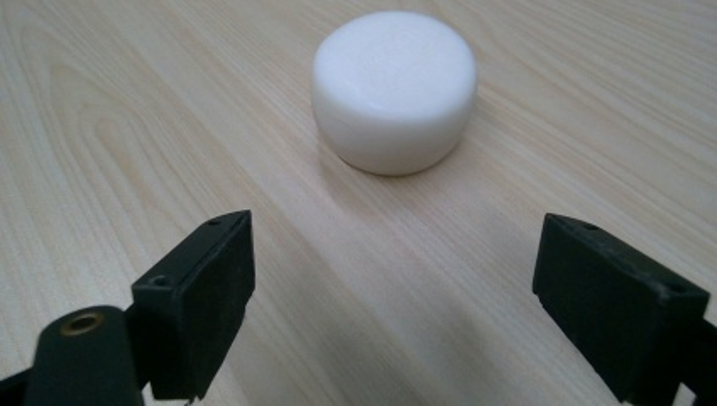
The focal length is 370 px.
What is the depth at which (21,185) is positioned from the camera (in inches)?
6.07

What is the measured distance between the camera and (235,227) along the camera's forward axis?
82 millimetres

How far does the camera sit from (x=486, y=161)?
6.29 inches

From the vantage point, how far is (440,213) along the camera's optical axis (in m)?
0.147

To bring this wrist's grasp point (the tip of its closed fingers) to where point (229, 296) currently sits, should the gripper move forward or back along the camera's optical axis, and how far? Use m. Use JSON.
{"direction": "back", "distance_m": 0.034}

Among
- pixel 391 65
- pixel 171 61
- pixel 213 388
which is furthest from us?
pixel 171 61

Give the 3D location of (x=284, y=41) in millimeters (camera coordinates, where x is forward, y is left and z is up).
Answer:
(198, 39, 87)

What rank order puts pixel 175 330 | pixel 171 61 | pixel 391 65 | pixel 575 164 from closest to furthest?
pixel 175 330 < pixel 391 65 < pixel 575 164 < pixel 171 61

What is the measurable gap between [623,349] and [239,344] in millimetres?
107

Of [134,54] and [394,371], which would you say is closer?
[394,371]

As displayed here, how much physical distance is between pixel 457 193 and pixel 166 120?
136mm

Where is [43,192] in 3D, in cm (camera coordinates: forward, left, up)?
(15.3, 13.2, 0.4)

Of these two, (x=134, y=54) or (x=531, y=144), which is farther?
(x=134, y=54)

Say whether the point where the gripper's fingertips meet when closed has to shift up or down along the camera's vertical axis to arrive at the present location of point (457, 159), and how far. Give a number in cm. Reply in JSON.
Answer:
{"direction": "up", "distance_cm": 2.5}

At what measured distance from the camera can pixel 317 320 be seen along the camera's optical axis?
5.01 inches

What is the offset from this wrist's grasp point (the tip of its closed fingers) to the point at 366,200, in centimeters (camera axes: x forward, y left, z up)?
(3.8, 0.5, 0.7)

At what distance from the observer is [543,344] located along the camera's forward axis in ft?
0.406

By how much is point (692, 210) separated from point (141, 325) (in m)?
0.194

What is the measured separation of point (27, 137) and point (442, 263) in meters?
0.192

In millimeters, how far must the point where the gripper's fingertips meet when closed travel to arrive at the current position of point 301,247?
42

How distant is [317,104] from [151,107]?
3.59 inches

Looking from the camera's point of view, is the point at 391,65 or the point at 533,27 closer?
the point at 391,65

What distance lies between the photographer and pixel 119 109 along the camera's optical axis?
0.574 feet

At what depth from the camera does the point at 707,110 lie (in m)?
0.172

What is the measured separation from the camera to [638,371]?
6.5cm

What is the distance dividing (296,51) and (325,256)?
116 mm

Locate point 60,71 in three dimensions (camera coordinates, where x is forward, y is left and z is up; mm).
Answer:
(188, 153, 67)
